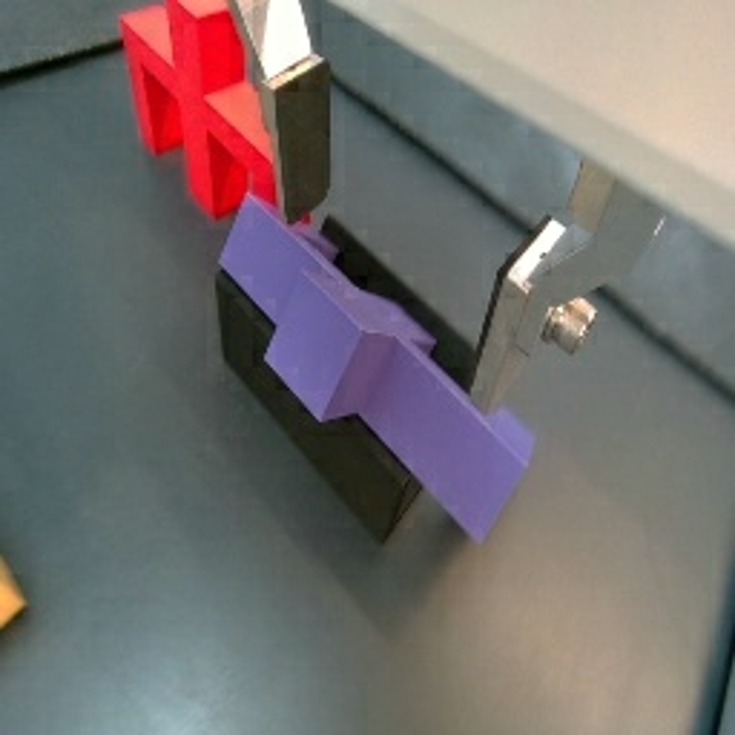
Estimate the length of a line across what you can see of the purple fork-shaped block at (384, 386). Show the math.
True size ≈ 15.3 cm
Endpoints: (228, 246), (506, 495)
Size in pixels = sqrt((506 - 228)^2 + (495 - 246)^2) = 373 px
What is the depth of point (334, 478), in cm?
22.4
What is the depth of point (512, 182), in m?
0.361
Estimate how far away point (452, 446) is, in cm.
17.7
